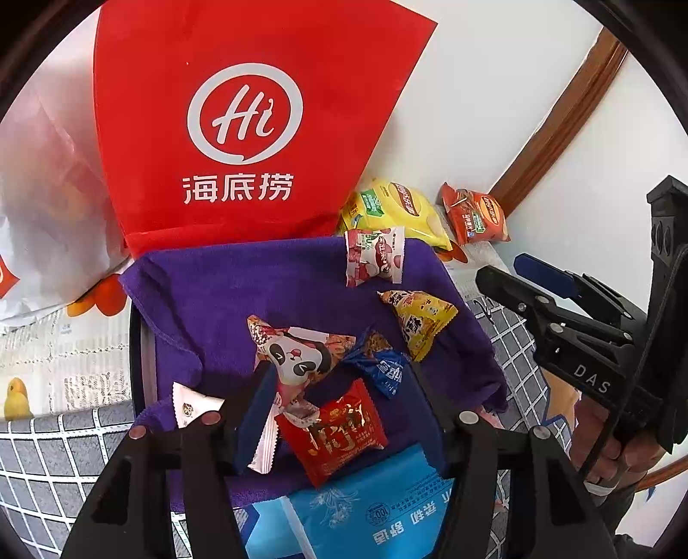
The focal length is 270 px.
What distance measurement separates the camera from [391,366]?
22.8 centimetres

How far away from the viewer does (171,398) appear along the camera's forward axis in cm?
15.1

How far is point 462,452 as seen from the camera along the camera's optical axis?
63 mm

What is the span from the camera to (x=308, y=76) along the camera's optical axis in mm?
132

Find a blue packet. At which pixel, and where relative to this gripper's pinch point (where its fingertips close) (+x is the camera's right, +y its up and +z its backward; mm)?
(383, 366), offset (39, -24, -95)

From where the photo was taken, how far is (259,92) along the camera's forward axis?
0.433 feet

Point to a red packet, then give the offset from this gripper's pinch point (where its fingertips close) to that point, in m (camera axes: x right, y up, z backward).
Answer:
(340, 430), offset (0.001, -0.046, -0.019)

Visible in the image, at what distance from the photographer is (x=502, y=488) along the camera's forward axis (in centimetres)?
20.1

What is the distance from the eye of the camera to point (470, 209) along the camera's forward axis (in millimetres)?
427

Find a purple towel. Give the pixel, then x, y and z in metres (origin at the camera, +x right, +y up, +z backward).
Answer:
(258, 284), at (-0.078, 0.015, -0.249)

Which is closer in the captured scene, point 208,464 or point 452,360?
point 208,464

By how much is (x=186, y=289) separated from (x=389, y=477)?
22.6 centimetres

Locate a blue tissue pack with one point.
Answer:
(366, 508)

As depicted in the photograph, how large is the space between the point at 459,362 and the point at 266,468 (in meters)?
0.228

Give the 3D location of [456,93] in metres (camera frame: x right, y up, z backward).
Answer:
(0.172, 0.299, -0.270)

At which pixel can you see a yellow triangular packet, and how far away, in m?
[422, 323], 0.242 m

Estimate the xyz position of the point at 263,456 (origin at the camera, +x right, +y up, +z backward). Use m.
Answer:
(-0.050, -0.103, -0.148)

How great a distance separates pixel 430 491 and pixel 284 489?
9.6 centimetres

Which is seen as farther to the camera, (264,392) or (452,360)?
(452,360)

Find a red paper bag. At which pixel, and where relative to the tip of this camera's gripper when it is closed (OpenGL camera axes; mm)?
[241, 120], offset (-69, 161, -16)

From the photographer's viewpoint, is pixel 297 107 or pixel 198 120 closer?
pixel 198 120

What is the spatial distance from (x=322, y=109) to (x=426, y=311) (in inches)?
7.69

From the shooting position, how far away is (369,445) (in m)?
0.153
